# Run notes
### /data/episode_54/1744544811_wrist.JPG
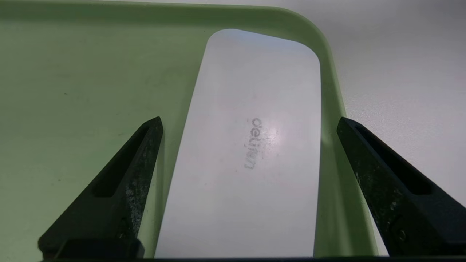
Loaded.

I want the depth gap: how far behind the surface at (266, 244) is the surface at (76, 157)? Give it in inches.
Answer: 1.2
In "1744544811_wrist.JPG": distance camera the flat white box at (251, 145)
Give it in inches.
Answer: 3.9
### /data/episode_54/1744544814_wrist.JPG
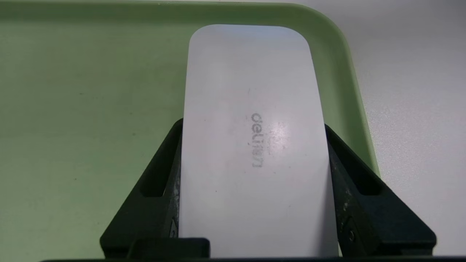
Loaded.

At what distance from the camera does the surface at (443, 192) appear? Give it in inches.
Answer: 5.1
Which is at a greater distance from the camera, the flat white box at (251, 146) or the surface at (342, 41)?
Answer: surface at (342, 41)
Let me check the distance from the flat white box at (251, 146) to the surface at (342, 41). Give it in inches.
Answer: 3.8
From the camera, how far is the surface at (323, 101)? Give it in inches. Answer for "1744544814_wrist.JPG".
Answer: 5.5
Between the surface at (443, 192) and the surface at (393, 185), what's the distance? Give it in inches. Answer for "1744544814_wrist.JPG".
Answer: 1.1
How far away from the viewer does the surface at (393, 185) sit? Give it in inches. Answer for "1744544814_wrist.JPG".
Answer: 5.1
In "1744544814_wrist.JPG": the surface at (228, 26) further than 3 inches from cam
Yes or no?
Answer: yes
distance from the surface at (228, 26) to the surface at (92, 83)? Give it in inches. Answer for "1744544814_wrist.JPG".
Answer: 3.4
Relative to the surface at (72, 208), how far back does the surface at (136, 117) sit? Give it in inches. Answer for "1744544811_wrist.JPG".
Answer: 2.5
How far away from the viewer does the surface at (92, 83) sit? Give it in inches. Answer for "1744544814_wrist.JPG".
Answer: 5.4
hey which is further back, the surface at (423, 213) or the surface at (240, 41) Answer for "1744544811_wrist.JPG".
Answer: surface at (240, 41)
